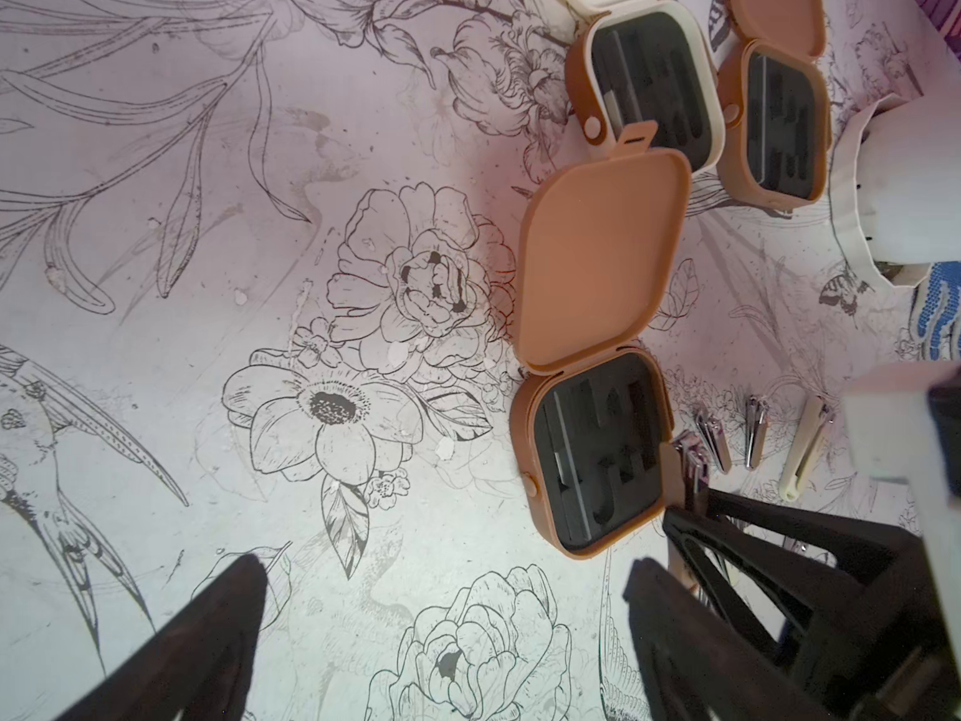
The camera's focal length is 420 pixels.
how far is the case at (590,455) in front of gripper along the direction its pointing
(in centimeters) Digits only.
=> 14.2
Determine if the case at (590,455) is positioned left of the end effector.
=> no
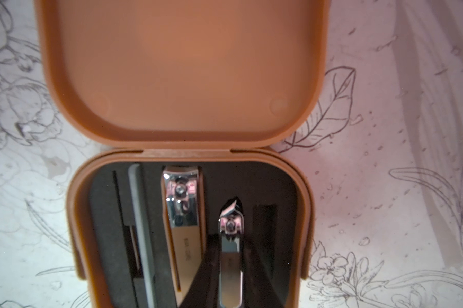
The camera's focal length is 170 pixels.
Determine if the big clipper at (183,210) is positioned left of the end effector.
=> yes
